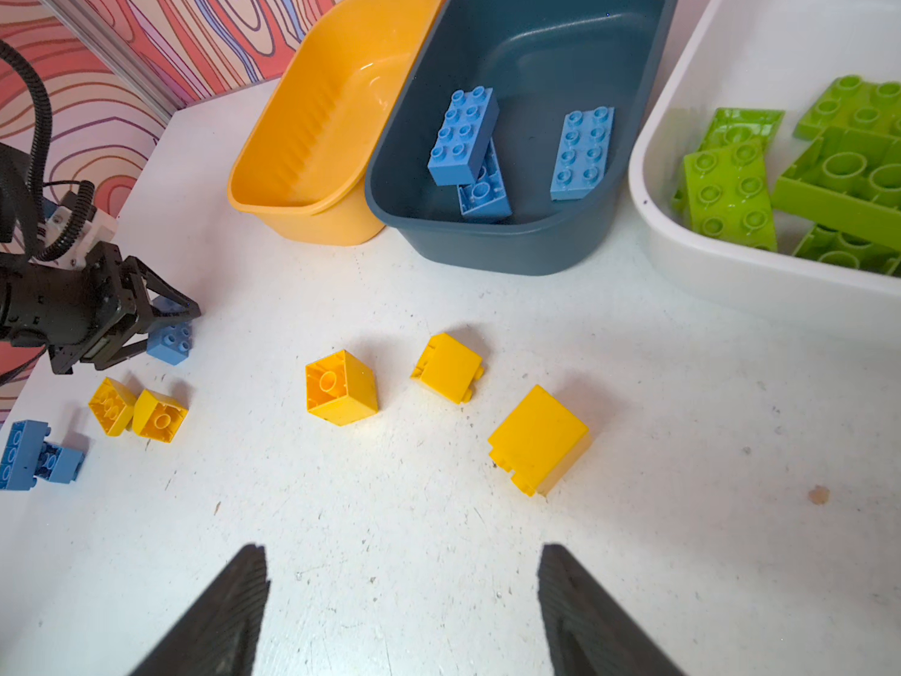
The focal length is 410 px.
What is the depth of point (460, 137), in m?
0.280
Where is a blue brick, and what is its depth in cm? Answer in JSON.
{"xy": [474, 111], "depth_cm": 28.6}
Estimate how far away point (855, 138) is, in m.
0.176
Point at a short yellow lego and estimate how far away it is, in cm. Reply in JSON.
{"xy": [449, 368], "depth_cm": 24.7}
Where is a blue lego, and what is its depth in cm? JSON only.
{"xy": [486, 206], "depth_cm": 27.8}
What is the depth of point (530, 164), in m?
0.303
